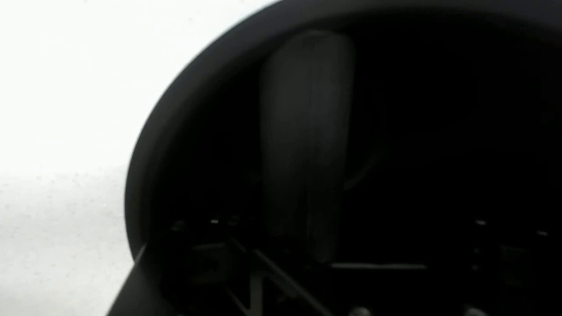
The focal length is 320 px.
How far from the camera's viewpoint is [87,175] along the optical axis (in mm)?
262

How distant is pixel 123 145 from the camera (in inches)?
9.94

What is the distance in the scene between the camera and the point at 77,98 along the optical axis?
235 mm

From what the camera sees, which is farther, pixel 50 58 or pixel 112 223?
pixel 112 223

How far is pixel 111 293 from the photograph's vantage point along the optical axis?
31.7cm

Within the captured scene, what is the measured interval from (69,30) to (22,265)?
22.5cm

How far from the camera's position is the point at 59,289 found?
0.313 metres

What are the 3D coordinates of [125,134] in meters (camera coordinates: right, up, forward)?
(-0.122, 0.019, 0.249)

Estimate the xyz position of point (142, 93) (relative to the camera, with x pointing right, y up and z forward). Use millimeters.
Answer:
(-103, 48, 236)

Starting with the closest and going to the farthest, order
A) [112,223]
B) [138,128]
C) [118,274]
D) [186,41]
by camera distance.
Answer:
[186,41]
[138,128]
[112,223]
[118,274]

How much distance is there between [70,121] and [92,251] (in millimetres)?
125

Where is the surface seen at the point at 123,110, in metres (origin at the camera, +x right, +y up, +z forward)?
(-0.119, 0.036, 0.241)

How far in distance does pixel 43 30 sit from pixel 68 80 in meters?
0.033

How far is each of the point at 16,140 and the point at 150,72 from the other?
0.395ft

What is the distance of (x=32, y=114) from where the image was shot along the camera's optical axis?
239 mm

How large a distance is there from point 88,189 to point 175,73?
12.7 centimetres

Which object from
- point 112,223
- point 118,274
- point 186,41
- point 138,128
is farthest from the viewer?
point 118,274

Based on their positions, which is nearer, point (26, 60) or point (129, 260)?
point (26, 60)

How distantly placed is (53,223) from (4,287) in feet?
0.322

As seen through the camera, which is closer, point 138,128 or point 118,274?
point 138,128

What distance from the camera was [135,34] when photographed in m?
0.218

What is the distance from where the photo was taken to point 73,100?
236 mm

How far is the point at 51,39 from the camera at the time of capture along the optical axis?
0.714ft
